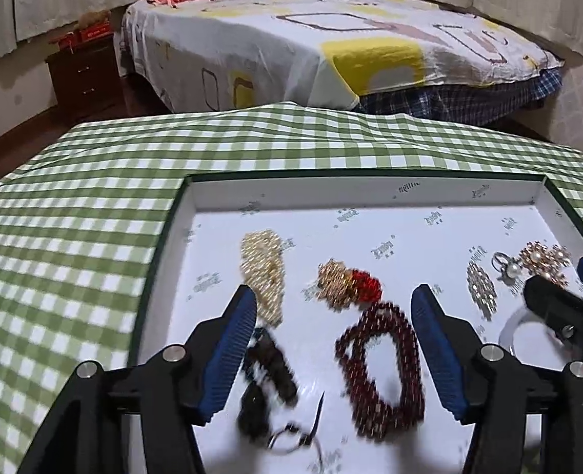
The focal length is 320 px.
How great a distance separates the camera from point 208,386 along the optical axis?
7.5 cm

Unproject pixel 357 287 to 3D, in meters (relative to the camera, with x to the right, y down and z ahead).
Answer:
(0.040, 0.031, 0.188)

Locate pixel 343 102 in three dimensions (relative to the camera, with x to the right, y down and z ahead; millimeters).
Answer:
(71, -192, 421)

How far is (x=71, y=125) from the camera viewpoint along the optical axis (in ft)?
5.129

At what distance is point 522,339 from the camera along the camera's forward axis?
16.2cm

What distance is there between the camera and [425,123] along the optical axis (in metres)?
0.407

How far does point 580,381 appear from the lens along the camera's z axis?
0.050 m

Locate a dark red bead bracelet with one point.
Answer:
[381, 374]

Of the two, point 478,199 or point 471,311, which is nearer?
point 471,311

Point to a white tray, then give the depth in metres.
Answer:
(361, 179), 0.237 metres

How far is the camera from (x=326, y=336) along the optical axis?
179 mm

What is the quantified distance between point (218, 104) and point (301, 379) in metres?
0.692

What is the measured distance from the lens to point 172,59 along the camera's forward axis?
0.882m

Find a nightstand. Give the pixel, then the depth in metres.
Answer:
(84,77), 1.432 metres

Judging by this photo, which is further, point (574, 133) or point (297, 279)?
point (574, 133)

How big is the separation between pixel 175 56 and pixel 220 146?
78.2 centimetres

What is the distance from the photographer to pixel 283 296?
0.655 ft

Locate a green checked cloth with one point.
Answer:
(53,251)

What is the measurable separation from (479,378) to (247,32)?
61.7 centimetres

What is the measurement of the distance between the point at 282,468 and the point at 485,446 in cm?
11.9

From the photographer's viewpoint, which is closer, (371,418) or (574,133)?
(371,418)

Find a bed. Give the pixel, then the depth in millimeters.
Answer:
(335, 46), 394 millimeters
